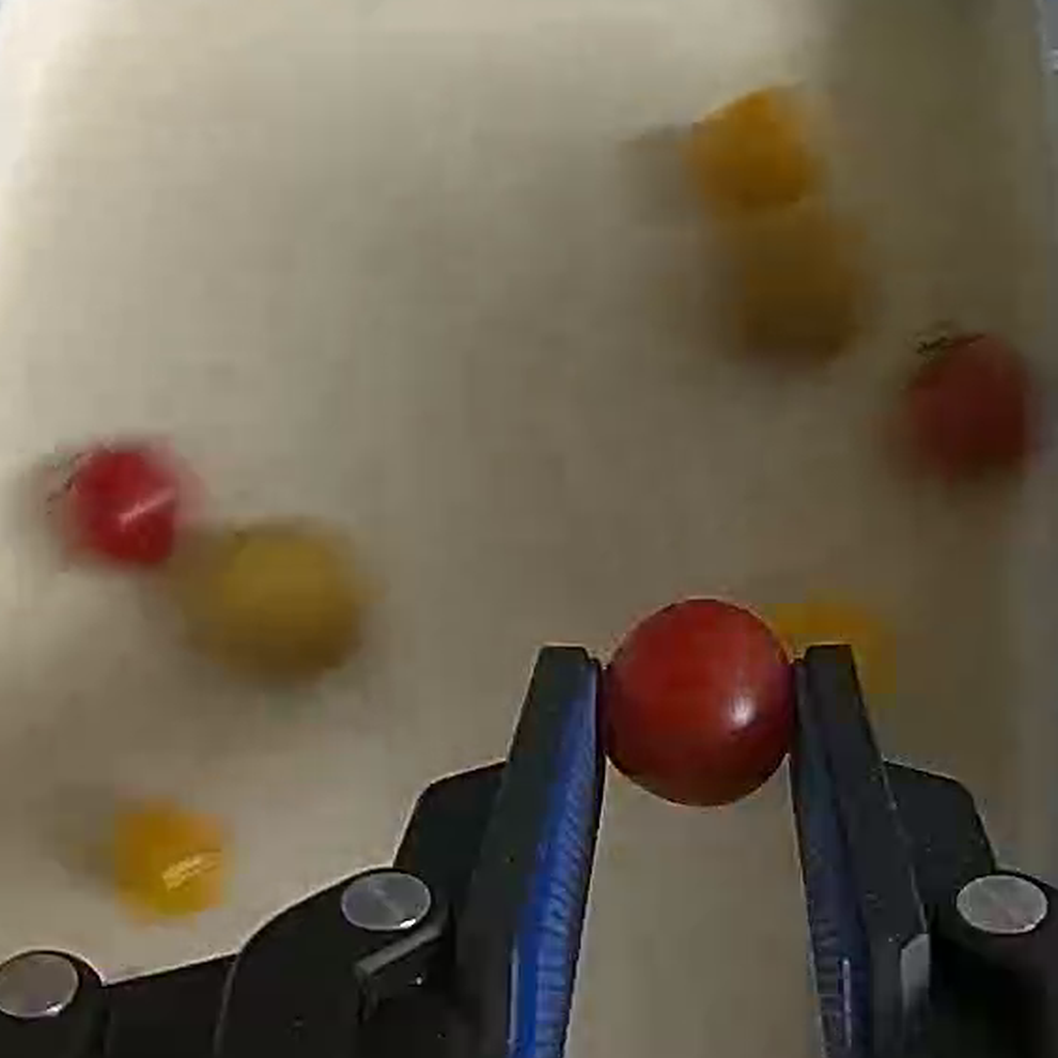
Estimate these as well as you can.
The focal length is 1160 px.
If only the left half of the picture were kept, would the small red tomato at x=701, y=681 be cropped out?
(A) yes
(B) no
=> (A) yes
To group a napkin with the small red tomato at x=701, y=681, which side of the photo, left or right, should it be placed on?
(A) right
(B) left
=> (A) right
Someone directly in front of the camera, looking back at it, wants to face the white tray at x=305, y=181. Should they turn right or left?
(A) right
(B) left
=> (A) right
